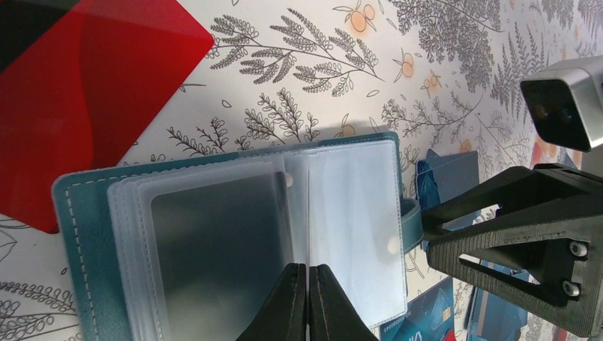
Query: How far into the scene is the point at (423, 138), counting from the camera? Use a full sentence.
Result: Seen from the camera, the point at (423, 138) lies at a depth of 20.4 cm.
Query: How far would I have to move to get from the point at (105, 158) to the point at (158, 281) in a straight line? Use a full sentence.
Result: The point at (105, 158) and the point at (158, 281) sit about 4.3 cm from each other.
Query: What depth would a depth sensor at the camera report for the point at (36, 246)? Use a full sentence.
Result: The point at (36, 246) sits 9.0 cm from the camera.
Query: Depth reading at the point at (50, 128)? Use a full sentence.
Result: The distance from the camera to the point at (50, 128) comes out to 9.0 cm.
